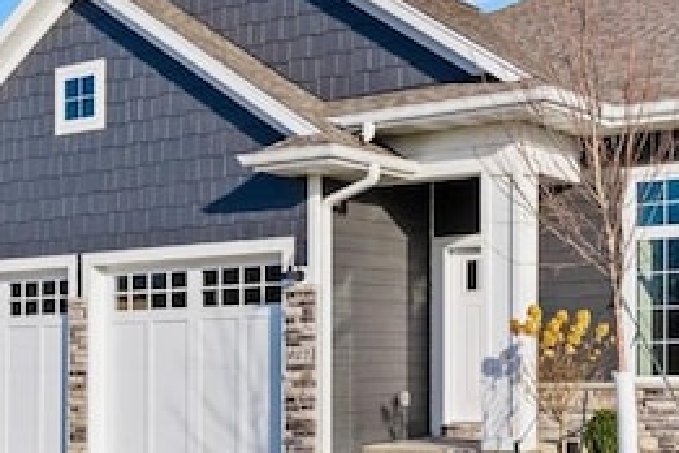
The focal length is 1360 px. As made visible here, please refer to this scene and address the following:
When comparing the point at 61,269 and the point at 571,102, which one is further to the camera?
the point at 61,269

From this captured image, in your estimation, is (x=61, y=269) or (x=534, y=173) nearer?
(x=534, y=173)

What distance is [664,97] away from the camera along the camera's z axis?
534 inches

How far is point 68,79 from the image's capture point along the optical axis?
16.1 meters

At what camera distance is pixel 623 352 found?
8.54m

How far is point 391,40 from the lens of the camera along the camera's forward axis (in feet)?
48.3

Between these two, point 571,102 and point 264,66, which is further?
point 264,66

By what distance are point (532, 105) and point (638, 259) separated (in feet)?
7.60

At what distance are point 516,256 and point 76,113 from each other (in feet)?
18.7

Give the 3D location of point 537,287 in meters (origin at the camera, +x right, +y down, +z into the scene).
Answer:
(2.04, 0.63, 14.21)

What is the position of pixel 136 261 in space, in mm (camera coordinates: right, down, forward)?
(-2297, 395, 15416)

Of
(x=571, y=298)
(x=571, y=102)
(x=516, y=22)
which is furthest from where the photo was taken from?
(x=516, y=22)

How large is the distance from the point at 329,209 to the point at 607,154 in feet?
9.29

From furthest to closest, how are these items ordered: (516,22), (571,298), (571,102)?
(516,22)
(571,298)
(571,102)

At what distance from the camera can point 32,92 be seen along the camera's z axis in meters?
16.5

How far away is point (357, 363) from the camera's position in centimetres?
1424

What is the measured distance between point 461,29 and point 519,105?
174cm

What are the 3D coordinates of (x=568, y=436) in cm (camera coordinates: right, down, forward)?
(226, 207, 1366)

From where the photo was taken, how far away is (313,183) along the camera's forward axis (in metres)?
13.8

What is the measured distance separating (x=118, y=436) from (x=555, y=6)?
7725 mm

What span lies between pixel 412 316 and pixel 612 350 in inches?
88.3

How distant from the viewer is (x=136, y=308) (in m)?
15.7

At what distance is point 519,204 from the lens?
13465 mm
